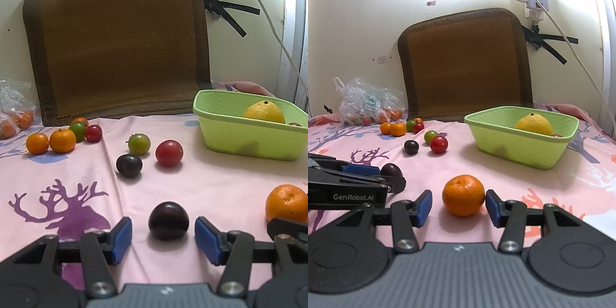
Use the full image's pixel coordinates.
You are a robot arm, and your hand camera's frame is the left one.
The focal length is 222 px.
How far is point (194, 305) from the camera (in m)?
0.053
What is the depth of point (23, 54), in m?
0.343
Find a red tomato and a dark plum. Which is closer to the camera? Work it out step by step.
Red tomato: pixel (169, 153), depth ≈ 23.7 cm
Dark plum: pixel (168, 224), depth ≈ 14.8 cm
Depths: 14.8 < 23.7
Closer: dark plum
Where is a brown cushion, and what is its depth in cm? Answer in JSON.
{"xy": [119, 40], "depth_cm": 39.0}
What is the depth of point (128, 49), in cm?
40.5
